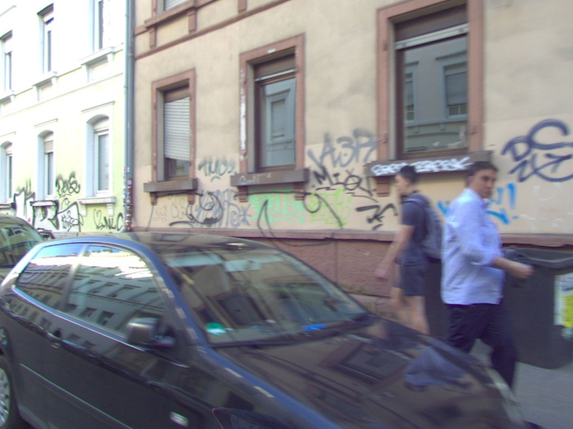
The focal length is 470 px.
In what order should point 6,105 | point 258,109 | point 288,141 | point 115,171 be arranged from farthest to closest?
point 6,105
point 115,171
point 288,141
point 258,109

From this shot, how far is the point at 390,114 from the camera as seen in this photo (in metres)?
6.09

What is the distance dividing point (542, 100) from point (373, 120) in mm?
1956

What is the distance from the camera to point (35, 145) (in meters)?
12.7

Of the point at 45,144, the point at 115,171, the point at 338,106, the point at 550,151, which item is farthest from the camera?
the point at 45,144

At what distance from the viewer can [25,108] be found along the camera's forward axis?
13130 mm

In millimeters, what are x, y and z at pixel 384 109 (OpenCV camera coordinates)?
(1251, -1318, 6101)

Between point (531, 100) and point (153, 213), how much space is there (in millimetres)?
6756

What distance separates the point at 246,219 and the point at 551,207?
433 cm

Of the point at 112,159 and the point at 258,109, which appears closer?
the point at 258,109

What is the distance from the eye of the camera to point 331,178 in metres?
6.61

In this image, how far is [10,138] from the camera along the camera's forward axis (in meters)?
13.8

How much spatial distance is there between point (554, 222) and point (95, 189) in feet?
31.5

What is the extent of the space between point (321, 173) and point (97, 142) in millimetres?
6682

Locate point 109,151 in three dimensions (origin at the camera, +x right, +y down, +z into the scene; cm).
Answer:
(-390, -135, 1028)

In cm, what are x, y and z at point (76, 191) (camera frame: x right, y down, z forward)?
(-506, -55, 1124)

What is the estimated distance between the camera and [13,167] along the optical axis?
1368 cm

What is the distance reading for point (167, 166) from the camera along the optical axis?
9370 millimetres

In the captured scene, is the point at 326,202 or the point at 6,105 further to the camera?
the point at 6,105

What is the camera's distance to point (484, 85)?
537 centimetres

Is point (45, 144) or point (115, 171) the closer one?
point (115, 171)

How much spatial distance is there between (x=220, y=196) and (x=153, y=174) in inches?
77.7

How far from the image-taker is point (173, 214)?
8835mm
